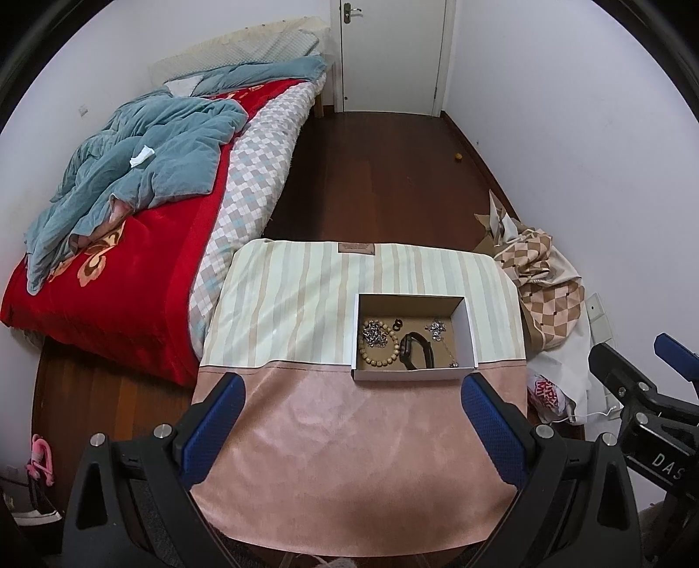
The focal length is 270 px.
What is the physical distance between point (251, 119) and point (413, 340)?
1.019 m

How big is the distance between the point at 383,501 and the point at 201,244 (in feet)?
1.914

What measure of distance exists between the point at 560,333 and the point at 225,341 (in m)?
0.909

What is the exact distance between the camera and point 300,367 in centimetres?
41.3

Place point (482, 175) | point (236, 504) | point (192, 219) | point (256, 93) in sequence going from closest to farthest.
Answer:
point (236, 504) → point (192, 219) → point (256, 93) → point (482, 175)

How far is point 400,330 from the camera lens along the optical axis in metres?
0.449

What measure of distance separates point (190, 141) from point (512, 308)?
92.2cm

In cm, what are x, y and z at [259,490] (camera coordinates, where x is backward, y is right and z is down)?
(-31.3, -14.0, 29.5)

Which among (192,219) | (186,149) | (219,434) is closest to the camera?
(219,434)

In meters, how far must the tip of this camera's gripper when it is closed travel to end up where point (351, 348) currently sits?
0.308

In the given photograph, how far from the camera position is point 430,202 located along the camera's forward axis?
1.295 m

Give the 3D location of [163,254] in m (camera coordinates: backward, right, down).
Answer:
(-0.468, -0.403, -0.090)

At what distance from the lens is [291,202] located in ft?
4.223

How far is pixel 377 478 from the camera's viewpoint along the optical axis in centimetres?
32.8

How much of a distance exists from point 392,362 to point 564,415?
27.54 inches

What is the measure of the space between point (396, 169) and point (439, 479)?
152.6cm

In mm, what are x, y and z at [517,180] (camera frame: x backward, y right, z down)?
(-1086, 851, -593)

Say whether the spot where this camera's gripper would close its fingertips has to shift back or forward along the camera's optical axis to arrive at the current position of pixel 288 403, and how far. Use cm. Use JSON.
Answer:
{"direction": "forward", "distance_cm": 25.5}

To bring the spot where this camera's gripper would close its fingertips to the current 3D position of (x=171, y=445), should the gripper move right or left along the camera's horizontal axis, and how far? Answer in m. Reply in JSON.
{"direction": "left", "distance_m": 0.057}

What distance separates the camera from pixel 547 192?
0.868 m

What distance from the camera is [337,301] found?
18.56 inches

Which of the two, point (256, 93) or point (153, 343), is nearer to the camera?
point (153, 343)

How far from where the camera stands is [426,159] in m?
1.520

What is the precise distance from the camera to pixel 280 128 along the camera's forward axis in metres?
0.838

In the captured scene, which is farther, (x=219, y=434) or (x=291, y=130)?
(x=291, y=130)

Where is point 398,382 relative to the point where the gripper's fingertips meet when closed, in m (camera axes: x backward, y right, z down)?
(-0.275, 0.075, 0.101)

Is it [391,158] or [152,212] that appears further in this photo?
[391,158]
